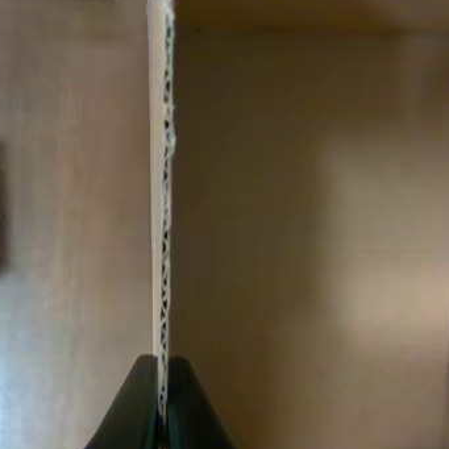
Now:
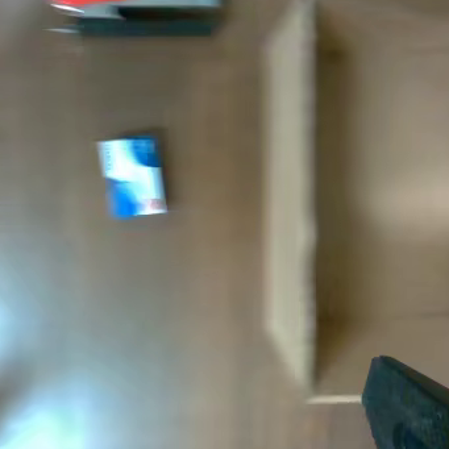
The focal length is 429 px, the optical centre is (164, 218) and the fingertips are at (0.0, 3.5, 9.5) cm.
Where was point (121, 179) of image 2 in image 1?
out of view
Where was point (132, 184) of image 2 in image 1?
out of view
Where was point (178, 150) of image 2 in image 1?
[21, 186]
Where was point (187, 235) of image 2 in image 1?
[17, 331]
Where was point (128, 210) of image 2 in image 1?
out of view
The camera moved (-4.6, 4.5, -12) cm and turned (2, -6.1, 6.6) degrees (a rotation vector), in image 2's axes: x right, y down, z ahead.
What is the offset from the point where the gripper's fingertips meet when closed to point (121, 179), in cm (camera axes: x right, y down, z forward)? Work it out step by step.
Same point in image 1: out of view, so can't triangulate
Depth by eye ≈ 28.2 cm
Right of the camera = (x − centre x) × depth ÷ focal length = (121 − 164) × 28.2 ÷ 429 = -2.8 cm
Down from the camera = (y − centre y) × depth ÷ focal length = (179 − 218) × 28.2 ÷ 429 = -2.6 cm
Offset = (right, down, depth) − fingertips = (-2.8, -2.6, 28.2) − (0.0, 3.5, 9.5) = (-2.8, -6.1, 18.7) cm
Is that point where the fingertips would close? no
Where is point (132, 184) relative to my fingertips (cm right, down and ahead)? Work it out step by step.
Same point in image 1: out of view, so can't triangulate
Depth by eye ≈ 28.2 cm
Right of the camera = (x − centre x) × depth ÷ focal length = (132 − 164) × 28.2 ÷ 429 = -2.1 cm
Down from the camera = (y − centre y) × depth ÷ focal length = (184 − 218) × 28.2 ÷ 429 = -2.2 cm
Offset = (right, down, depth) − fingertips = (-2.1, -2.2, 28.2) − (0.0, 3.5, 9.5) = (-2.1, -5.7, 18.7) cm
Is that point where the fingertips would close? no
